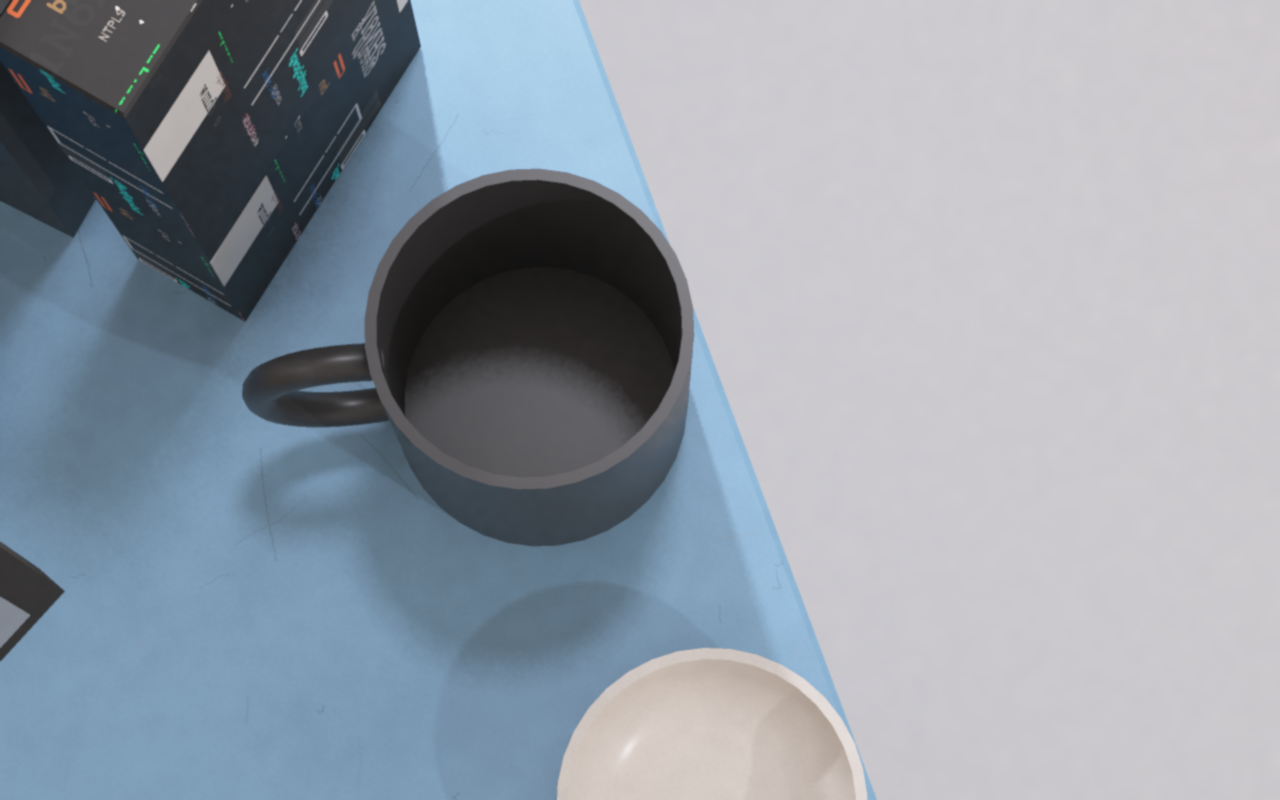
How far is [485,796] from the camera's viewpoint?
2.470 ft

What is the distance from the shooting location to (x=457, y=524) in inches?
30.27

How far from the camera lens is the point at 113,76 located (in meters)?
0.598

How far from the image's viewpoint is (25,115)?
0.703 m

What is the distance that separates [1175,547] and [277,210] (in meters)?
0.989

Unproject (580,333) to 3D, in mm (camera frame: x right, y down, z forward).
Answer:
(-17, -19, 776)

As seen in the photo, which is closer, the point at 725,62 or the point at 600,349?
the point at 600,349

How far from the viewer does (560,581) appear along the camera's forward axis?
2.512 feet

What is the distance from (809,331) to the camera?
5.447ft

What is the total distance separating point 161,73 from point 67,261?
194 mm

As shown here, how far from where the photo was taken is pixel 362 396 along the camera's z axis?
75.0 cm

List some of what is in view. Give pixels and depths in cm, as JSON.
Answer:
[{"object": "mug", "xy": [515, 357], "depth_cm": 77.5}]

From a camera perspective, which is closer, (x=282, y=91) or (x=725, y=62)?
(x=282, y=91)

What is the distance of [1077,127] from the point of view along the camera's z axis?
1688mm

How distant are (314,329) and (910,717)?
893mm

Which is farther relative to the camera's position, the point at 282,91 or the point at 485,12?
the point at 485,12

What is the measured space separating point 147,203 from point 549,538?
5.91 inches

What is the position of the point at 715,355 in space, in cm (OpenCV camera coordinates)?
(4.6, -2.7, 165.7)
